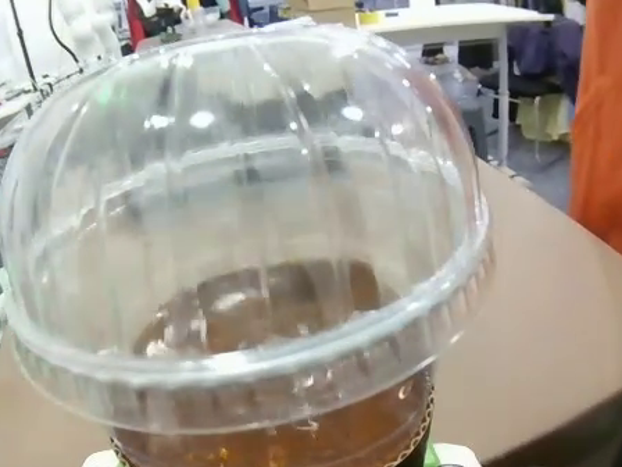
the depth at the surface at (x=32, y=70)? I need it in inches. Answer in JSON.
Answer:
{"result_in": 89.2}
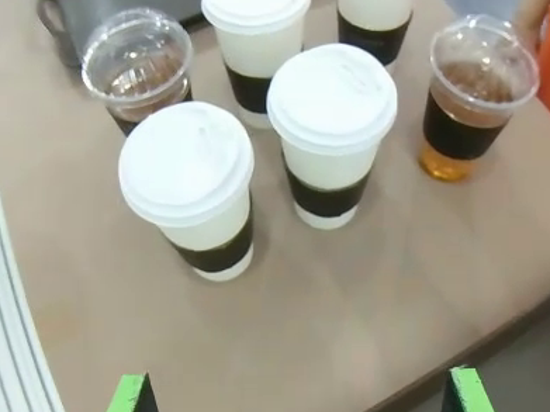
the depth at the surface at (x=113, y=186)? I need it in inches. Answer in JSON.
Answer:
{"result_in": 20.1}
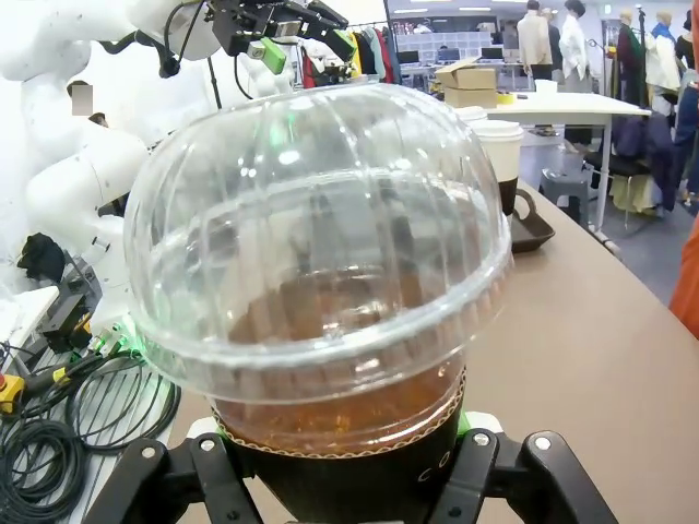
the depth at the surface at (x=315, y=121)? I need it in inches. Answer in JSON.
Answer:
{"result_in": 3.3}
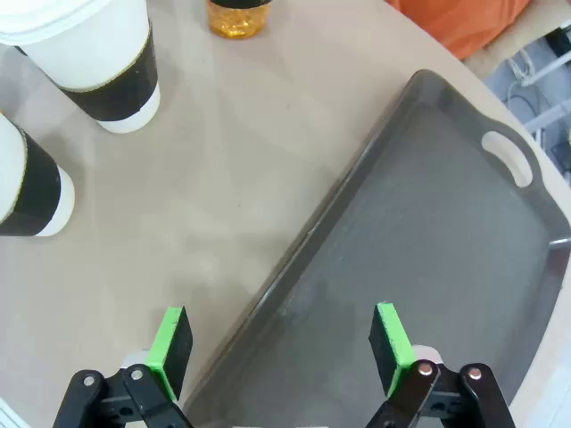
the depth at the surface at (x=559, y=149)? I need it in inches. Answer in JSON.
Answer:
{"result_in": 61.1}
